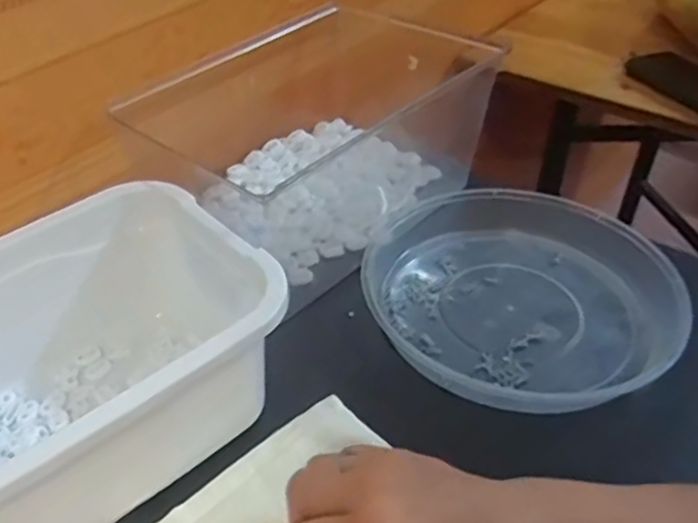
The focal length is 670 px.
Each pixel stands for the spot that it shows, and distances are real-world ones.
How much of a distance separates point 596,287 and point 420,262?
146 mm

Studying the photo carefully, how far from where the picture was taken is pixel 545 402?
1.545 ft

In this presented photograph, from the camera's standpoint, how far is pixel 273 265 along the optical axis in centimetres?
42.1

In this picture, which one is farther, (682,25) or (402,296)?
(682,25)

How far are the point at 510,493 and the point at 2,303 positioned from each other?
368mm

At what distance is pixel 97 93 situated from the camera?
0.542m

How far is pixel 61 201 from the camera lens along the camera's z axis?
1.867 feet

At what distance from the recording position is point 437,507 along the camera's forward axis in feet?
1.067

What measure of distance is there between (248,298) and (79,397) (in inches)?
6.18

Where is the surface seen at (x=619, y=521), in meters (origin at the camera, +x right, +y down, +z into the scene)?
(0.130, 0.127, 0.344)

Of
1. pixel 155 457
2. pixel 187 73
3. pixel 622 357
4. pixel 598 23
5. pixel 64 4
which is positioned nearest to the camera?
pixel 155 457

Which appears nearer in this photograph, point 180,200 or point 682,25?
point 180,200

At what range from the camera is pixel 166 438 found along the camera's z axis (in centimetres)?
43.5

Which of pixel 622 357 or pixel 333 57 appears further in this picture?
pixel 333 57

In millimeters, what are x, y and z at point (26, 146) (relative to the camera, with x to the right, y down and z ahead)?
(-264, -95, 522)

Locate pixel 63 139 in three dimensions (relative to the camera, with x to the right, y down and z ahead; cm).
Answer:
(-24.2, -10.4, 54.3)

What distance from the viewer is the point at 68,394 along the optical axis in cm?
48.7

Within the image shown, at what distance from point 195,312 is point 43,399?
0.132m

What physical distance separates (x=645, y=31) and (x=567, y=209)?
0.568 metres

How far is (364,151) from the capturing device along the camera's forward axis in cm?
73.5

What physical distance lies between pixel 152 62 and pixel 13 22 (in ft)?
0.438

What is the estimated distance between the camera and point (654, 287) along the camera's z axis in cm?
56.4

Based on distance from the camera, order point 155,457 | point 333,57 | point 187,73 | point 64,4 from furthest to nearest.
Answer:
point 333,57 > point 187,73 > point 64,4 > point 155,457
